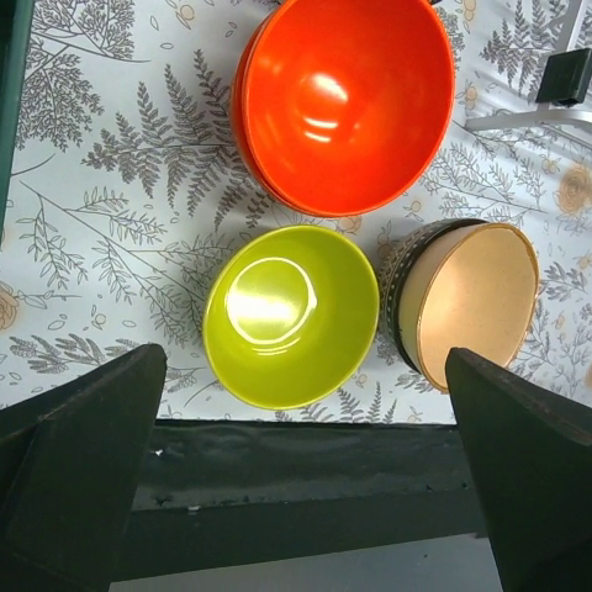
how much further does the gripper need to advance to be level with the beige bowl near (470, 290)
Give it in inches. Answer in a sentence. Projected onto the approach axis, the distance from the fingertips to the beige bowl near (470, 290) comes to 6.1 inches.
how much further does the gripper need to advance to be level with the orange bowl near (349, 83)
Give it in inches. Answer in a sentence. Projected onto the approach axis, the distance from the fingertips to the orange bowl near (349, 83) comes to 6.9 inches.
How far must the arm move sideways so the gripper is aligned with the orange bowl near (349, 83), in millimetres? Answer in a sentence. The TCP must translate sideways to align with the orange bowl near (349, 83), by 22 millimetres to the right.
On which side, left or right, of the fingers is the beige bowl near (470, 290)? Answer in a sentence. To line up with the beige bowl near (470, 290), the gripper must shift right.
